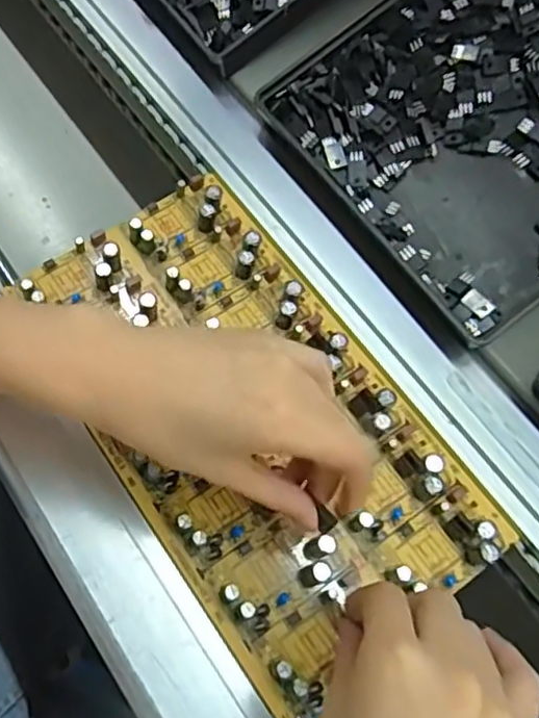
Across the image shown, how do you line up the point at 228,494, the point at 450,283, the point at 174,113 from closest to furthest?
the point at 228,494 → the point at 450,283 → the point at 174,113

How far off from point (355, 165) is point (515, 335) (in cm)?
12.9

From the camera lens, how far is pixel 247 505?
0.345 m

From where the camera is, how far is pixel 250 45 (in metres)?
0.418

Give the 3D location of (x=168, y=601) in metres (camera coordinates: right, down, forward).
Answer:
(-0.048, 0.111, 0.309)

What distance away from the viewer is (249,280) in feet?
1.280

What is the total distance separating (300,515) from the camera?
0.291 meters

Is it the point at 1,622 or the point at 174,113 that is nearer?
the point at 174,113

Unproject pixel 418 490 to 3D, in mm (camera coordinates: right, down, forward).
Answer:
(73, 67, 362)

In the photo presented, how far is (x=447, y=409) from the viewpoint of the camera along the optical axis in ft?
1.215

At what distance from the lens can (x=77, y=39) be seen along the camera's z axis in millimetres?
475

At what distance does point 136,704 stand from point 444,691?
139 mm

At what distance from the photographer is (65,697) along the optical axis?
485 millimetres

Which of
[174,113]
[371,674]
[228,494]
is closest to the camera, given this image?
[371,674]

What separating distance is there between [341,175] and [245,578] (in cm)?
22.9

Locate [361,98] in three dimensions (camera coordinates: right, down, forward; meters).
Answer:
(0.052, -0.154, 0.403)

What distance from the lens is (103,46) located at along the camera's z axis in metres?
0.444

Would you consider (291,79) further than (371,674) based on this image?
Yes

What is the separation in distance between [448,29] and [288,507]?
0.297 m

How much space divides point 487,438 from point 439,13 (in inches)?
9.89

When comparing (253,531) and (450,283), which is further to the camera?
(450,283)

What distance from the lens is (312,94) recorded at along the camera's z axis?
39.8 cm

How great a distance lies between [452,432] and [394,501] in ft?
0.158
